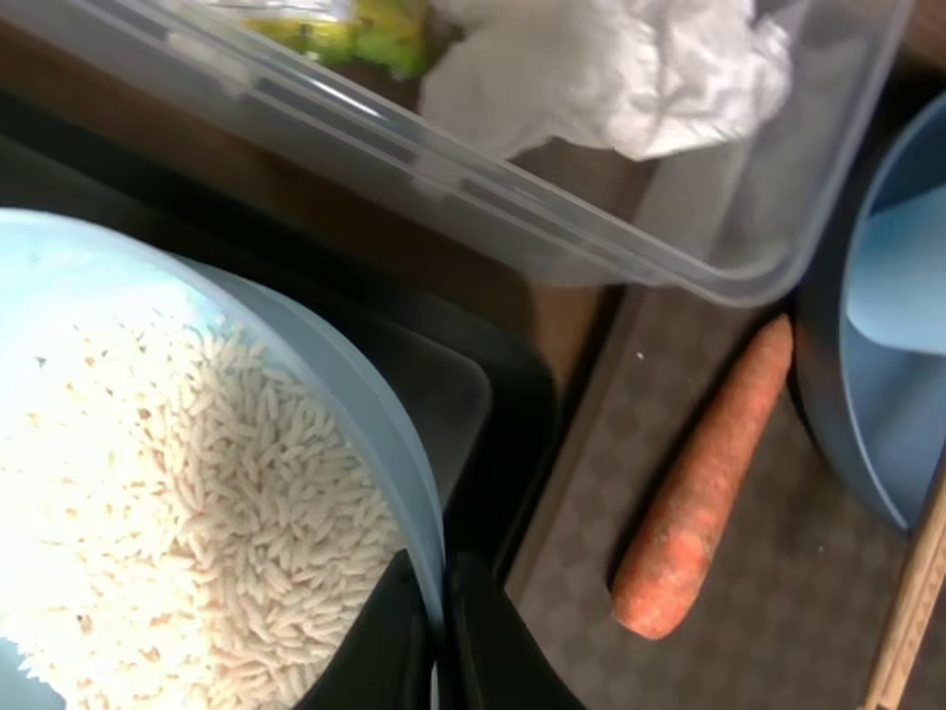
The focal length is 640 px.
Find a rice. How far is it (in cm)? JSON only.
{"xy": [192, 531], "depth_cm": 12.0}
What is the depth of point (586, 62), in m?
0.193
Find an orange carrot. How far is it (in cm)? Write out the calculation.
Position in the image: (669, 555)
Endpoints: (637, 631), (767, 326)
Size in the image = √((767 − 637)² + (631 − 326)²) = 332 px
Actual size ≈ 12.7 cm
Distance from the camera = focal length × actual size ÷ size in the image = 640 × 12.7 ÷ 332 = 24.5 cm
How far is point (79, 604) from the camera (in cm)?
12.3
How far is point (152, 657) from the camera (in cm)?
12.0
